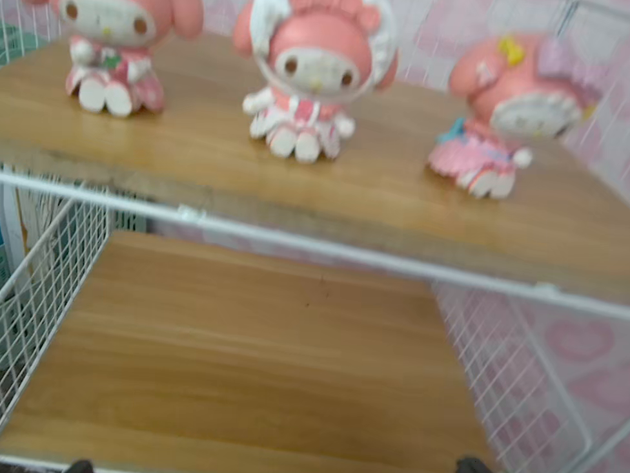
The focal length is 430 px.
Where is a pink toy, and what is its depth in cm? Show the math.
Location: (530, 89)
Edge pixels: (450, 73), (544, 136)
Size in pixels = sqrt((544 - 450)^2 + (136 - 73)^2) = 113 px
Real size: about 4.0 cm
Depth = focal length * real size / size in pixels = 430 * 4.0 / 113 = 15.2 cm
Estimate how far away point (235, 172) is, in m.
0.150
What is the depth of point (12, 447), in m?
0.229
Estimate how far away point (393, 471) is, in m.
0.256
